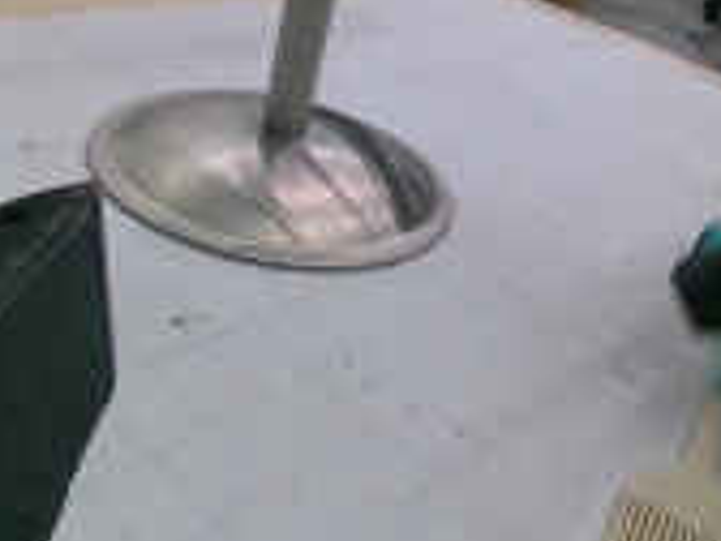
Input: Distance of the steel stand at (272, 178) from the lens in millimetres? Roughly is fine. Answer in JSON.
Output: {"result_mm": 353}
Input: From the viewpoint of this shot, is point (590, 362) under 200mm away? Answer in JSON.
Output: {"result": false}
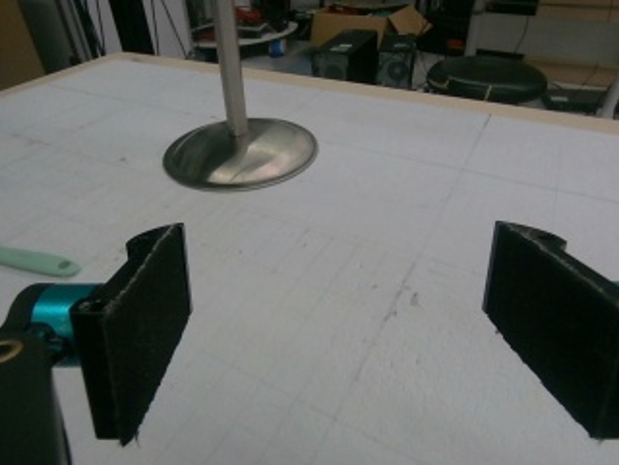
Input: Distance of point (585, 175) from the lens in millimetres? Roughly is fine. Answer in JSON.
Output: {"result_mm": 352}
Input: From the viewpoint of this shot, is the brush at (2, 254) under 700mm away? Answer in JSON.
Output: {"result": true}
